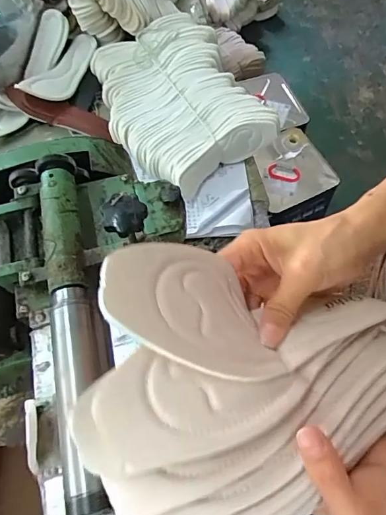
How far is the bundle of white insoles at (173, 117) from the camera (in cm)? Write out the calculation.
Endpoints: (96, 50), (199, 188)
Real span ≈ 32.3 cm
Apparent span = √((199 - 96)² + (188 - 50)²) = 172 px
Focal length ≈ 430 px
Depth = focal length · real span / apparent span = 430 · 32.3 / 172 = 80.7 cm
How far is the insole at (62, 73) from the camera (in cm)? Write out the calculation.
Endpoints: (26, 93), (95, 39)
Real span ≈ 17.2 cm
Apparent span = √((95 - 26)² + (93 - 39)²) = 88 px
Depth = focal length · real span / apparent span = 430 · 17.2 / 88 = 84.0 cm
